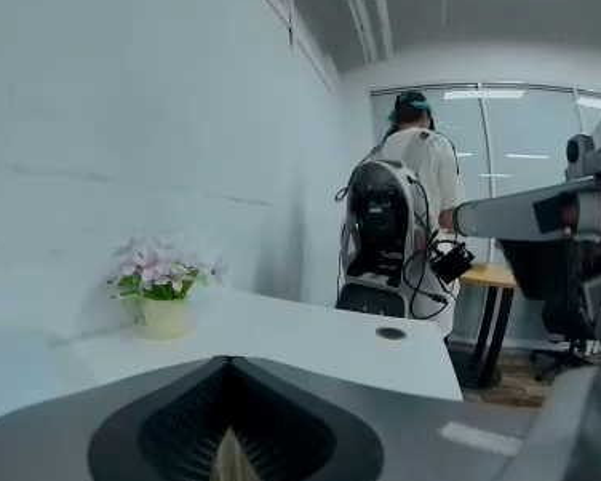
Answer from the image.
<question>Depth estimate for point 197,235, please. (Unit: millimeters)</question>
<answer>roughly 590 millimetres</answer>
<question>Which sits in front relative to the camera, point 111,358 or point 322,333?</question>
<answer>point 111,358</answer>
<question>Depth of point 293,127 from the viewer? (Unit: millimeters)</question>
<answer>roughly 1157 millimetres</answer>
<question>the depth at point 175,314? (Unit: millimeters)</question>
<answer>roughly 397 millimetres</answer>
